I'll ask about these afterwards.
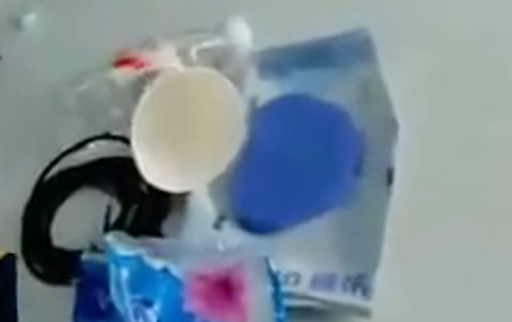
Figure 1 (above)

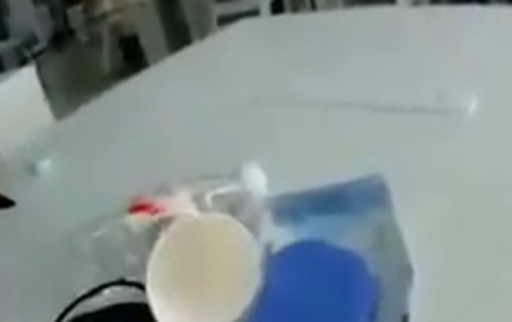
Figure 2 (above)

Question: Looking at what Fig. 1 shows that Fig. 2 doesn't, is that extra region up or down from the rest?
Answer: down

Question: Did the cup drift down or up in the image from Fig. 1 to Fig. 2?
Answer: down

